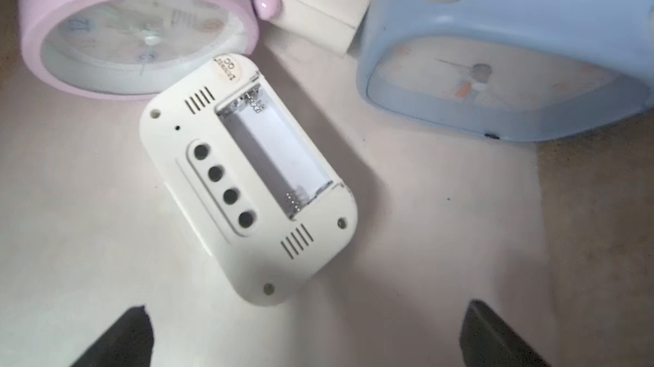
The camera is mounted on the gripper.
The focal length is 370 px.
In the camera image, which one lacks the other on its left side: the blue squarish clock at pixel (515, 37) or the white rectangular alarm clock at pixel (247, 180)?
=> the white rectangular alarm clock
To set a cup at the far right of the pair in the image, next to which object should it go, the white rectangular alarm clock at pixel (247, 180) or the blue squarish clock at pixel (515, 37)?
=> the blue squarish clock
